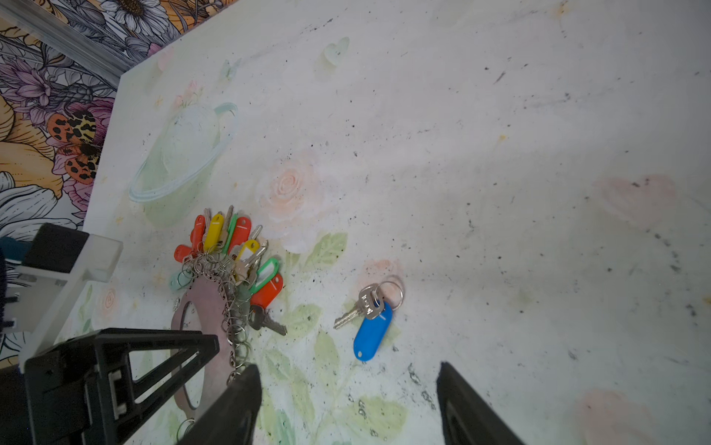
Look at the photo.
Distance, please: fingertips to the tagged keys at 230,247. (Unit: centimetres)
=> approximately 25.2 cm
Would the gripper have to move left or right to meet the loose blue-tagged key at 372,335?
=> right
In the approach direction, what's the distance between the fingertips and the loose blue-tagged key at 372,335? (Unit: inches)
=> approximately 3.4 in
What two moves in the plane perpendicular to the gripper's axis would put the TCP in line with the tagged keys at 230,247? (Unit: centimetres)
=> 13.8 cm left / 5.9 cm down
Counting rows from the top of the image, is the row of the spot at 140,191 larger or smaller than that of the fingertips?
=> smaller
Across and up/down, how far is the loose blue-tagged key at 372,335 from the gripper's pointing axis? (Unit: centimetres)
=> 2.2 cm right / 7.1 cm down
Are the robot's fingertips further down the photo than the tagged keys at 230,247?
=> yes
